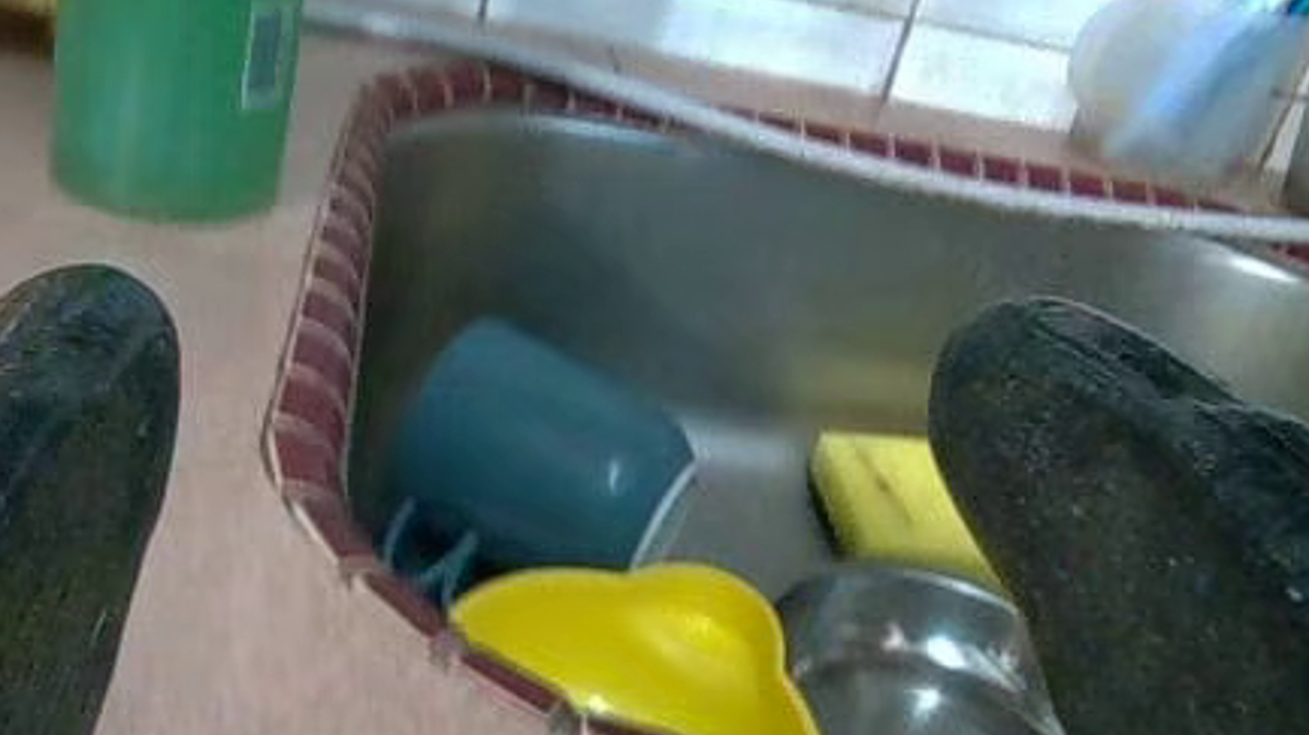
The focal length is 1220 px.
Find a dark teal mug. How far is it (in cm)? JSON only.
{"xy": [524, 464], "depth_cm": 41.9}
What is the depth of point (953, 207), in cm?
49.1
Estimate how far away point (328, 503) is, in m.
0.219
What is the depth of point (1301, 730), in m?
0.063
